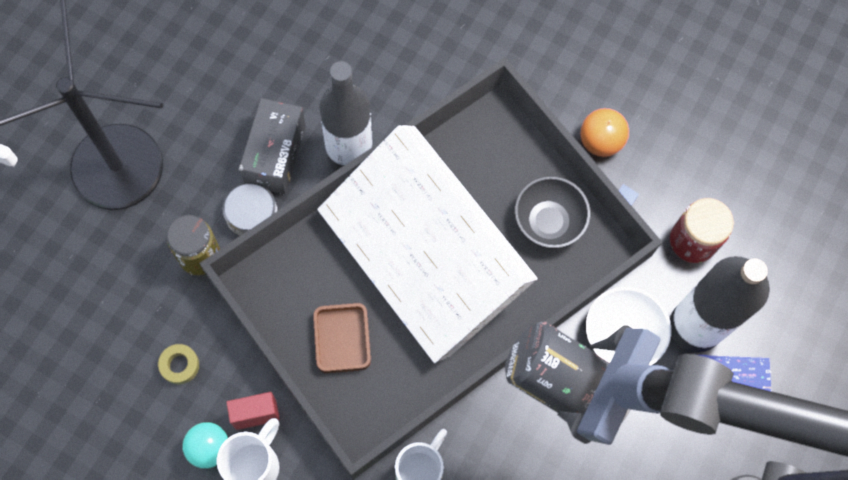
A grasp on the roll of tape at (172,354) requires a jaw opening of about 0.06 meters.
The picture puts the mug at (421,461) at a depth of 1.69 meters.
